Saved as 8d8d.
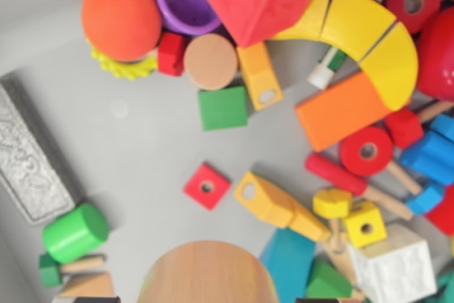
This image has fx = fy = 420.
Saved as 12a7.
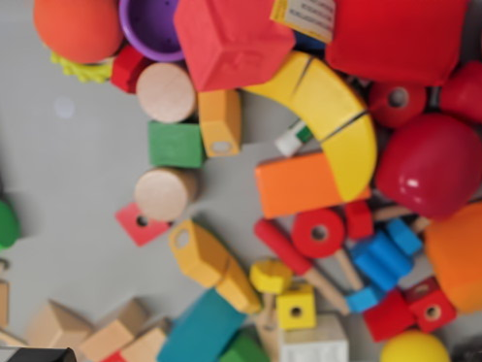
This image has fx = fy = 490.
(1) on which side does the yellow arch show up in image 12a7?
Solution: Right.
